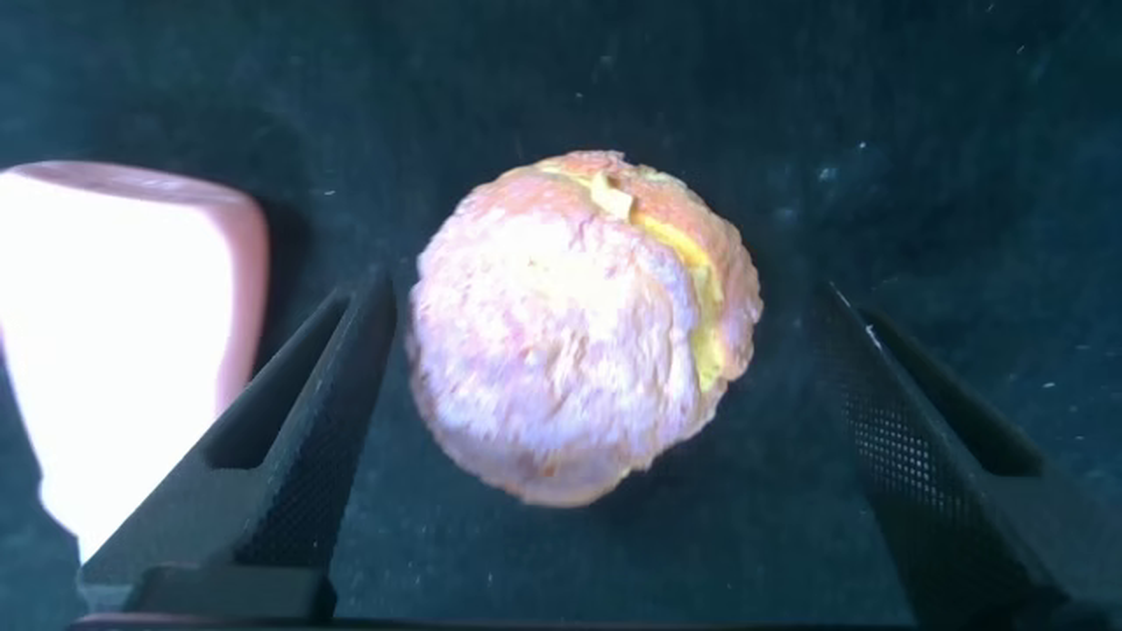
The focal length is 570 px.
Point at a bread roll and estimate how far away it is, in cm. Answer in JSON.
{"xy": [588, 325], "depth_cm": 9.3}
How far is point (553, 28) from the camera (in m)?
0.12
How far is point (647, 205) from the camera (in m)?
0.11
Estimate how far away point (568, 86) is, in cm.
12.5
